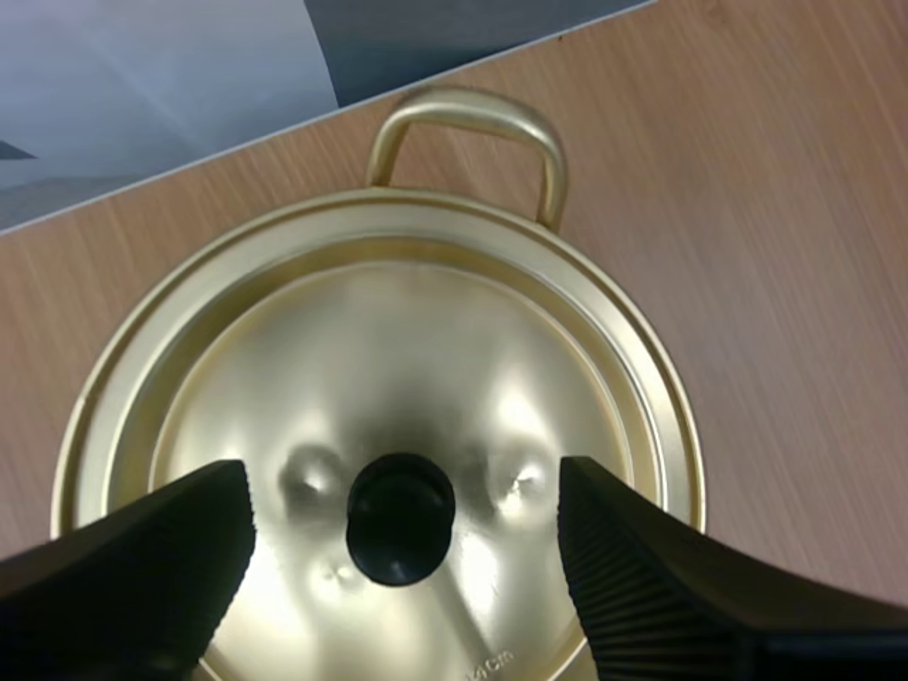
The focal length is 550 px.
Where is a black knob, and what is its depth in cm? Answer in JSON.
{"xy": [402, 495], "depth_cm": 12.5}
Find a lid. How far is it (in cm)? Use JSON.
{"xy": [402, 353], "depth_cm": 15.8}
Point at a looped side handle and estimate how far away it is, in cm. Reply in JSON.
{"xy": [468, 109], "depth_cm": 13.4}
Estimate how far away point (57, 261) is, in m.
0.213
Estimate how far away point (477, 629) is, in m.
0.150
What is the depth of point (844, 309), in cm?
23.4
